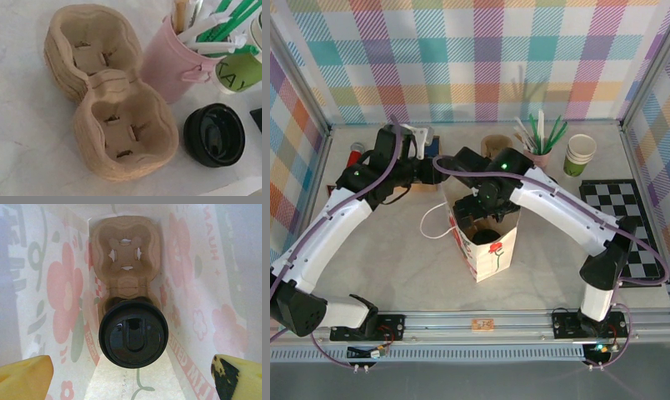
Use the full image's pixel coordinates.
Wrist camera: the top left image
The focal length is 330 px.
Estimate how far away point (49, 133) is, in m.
0.418
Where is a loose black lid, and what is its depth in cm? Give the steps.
Position in the image: (214, 136)
Edges: (209, 104), (217, 167)
Apparent size = √((217 - 209)² + (167 - 104)²) = 64 px
True size ≈ 8.7 cm
Depth = focal length × true size / apparent size = 330 × 8.7 / 64 = 44.9 cm
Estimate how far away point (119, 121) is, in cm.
40.7
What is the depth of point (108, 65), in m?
0.431
